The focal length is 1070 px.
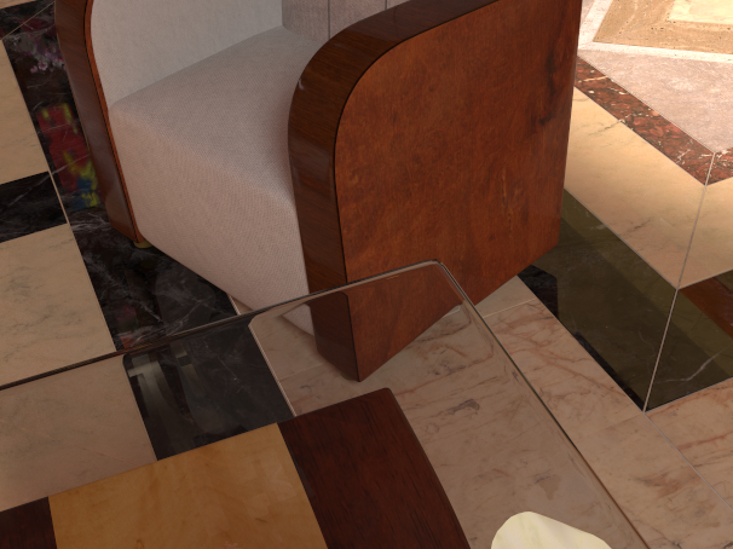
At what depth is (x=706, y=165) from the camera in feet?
7.33

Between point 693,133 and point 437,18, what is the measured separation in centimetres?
101

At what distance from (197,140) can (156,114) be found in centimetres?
13

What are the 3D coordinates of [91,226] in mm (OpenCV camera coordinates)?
(-579, -100, 2257)

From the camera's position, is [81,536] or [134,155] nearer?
[81,536]

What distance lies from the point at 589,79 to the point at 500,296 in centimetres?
85

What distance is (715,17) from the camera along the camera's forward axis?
2.77m

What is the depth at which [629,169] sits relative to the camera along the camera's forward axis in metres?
2.24

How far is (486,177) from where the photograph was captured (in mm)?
1741

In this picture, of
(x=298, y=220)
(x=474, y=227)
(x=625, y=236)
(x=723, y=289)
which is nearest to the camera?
(x=298, y=220)

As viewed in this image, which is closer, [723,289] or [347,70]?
[347,70]

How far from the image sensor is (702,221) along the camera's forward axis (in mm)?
2082

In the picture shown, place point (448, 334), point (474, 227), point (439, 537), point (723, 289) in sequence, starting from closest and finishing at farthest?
point (439, 537) → point (448, 334) → point (474, 227) → point (723, 289)

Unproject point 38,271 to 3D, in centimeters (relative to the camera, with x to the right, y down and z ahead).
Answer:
(-66, -1, 215)

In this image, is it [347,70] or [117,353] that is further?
[347,70]

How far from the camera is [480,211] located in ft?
5.80

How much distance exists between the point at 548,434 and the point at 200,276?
1.19 m

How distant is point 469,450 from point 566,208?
1221 millimetres

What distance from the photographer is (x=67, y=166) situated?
2462 mm

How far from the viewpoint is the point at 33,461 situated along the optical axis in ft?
3.45

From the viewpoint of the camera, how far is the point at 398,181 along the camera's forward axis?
158 centimetres

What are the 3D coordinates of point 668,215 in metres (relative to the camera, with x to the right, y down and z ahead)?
(0.59, -0.12, 2.11)

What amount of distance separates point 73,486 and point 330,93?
0.67 m
